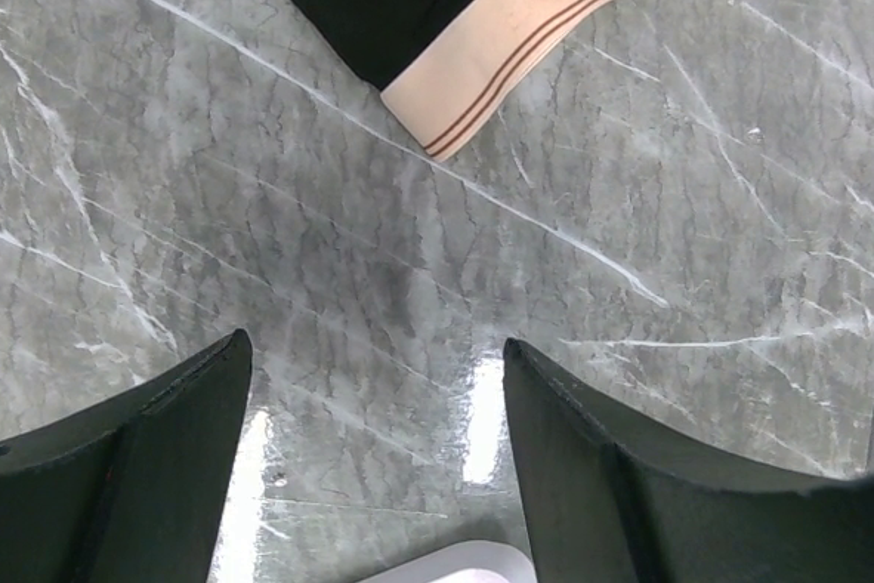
> fingers to the underwear how far
[cm]
~14.6 cm
